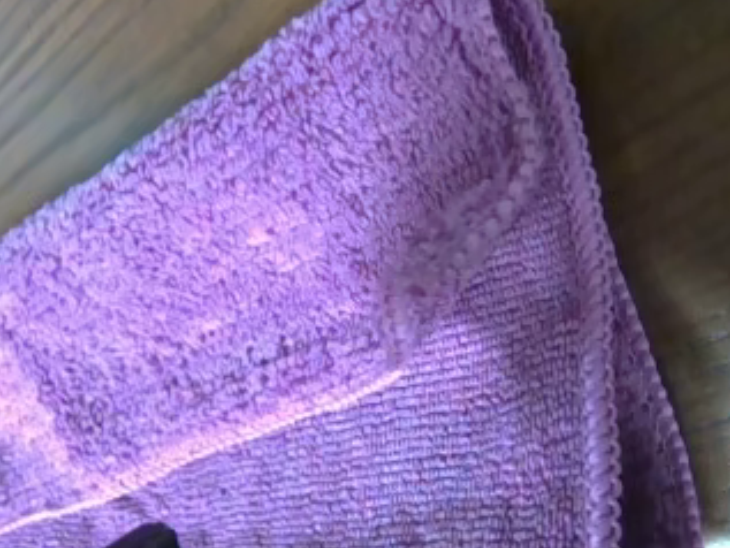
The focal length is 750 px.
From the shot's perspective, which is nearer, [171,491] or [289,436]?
[289,436]

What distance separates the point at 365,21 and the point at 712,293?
6.7 cm

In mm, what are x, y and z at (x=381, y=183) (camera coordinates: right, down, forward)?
(3, -15, 124)

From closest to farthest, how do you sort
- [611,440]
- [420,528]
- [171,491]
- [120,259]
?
1. [611,440]
2. [420,528]
3. [120,259]
4. [171,491]

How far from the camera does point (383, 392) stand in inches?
5.54

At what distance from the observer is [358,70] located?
0.118 meters

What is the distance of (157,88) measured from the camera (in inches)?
7.26

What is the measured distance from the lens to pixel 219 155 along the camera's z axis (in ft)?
0.448

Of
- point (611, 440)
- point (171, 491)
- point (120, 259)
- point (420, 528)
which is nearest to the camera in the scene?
point (611, 440)

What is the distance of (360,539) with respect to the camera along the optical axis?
0.137 metres

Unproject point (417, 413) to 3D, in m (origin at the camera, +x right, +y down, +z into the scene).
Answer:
(0.010, 0.025, 0.133)

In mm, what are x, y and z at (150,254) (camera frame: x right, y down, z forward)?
(-41, -4, 155)

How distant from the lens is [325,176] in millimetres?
128

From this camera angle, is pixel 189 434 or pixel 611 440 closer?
pixel 611 440

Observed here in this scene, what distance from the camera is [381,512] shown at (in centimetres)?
13.5

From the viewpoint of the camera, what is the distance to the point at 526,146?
108 mm

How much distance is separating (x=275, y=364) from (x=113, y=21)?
0.099 metres

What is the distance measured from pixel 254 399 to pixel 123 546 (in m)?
0.068

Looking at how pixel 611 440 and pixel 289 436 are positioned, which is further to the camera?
pixel 289 436

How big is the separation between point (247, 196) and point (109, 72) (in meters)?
0.080

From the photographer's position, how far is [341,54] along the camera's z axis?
118 mm

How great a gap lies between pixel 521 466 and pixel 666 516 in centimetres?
2.3

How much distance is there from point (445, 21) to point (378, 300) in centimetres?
4.8
